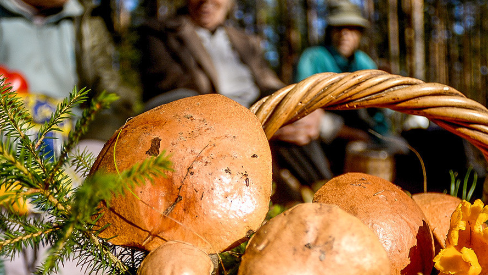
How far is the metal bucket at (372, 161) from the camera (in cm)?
219.1
